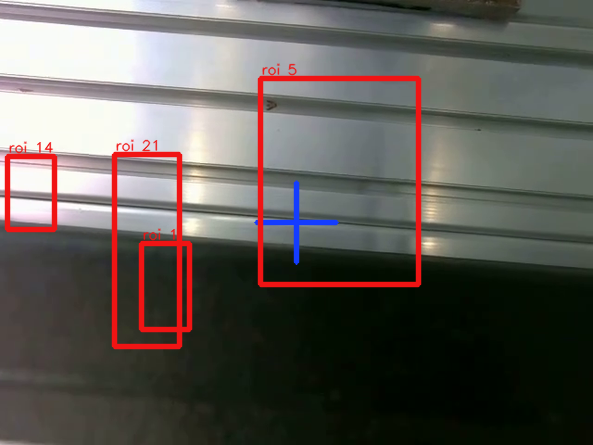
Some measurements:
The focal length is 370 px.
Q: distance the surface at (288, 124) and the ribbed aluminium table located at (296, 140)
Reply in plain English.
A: Around 1.0 cm, point to point.
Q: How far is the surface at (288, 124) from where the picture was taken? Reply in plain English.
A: 20.0 cm or so.
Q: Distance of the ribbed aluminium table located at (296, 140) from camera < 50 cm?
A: yes
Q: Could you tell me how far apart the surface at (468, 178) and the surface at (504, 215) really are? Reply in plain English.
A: Around 2.8 cm, point to point.
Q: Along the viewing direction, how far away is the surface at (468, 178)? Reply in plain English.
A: 19.7 cm, roughly.
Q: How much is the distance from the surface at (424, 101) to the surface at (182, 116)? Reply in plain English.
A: Estimated: 13.1 cm.
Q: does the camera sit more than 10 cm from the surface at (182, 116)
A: yes
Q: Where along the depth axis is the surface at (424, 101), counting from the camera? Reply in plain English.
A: Its depth is about 19.9 cm.
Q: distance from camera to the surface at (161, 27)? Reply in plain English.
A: The camera is 19.9 cm from the surface at (161, 27).
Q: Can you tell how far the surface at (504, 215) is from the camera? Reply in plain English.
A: Approximately 19.6 cm.
